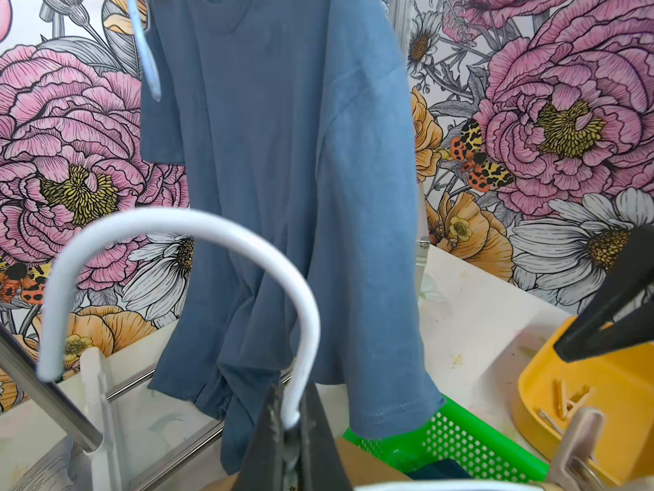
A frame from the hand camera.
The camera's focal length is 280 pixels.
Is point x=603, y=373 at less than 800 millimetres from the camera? yes
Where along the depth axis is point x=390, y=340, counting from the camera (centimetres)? It's roughly 17.8 centimetres from the lens.
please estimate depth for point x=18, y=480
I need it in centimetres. About 35.1 centimetres from the camera.
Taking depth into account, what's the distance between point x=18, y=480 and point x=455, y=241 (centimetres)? Close to 94.0 centimetres.
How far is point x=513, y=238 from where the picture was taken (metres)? Roughly 0.693 metres.
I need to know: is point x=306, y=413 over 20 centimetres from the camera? no
